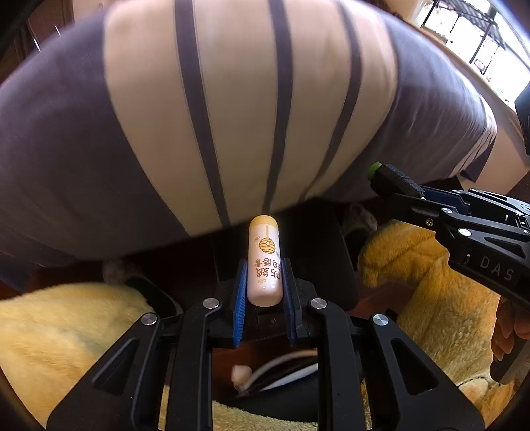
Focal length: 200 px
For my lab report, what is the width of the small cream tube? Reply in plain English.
The small cream tube has a width of 0.018 m.
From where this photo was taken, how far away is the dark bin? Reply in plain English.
The range from the camera to the dark bin is 0.295 m.
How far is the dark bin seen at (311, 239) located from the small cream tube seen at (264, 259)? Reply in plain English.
The real-world distance between the dark bin and the small cream tube is approximately 0.196 m.
